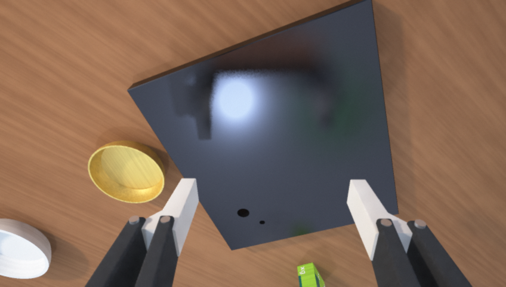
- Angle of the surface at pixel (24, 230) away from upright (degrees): 25
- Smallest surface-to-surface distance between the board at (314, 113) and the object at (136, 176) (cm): 1.0
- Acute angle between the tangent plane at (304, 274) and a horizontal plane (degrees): 90
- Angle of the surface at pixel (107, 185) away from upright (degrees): 17
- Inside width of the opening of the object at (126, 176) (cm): 5.5
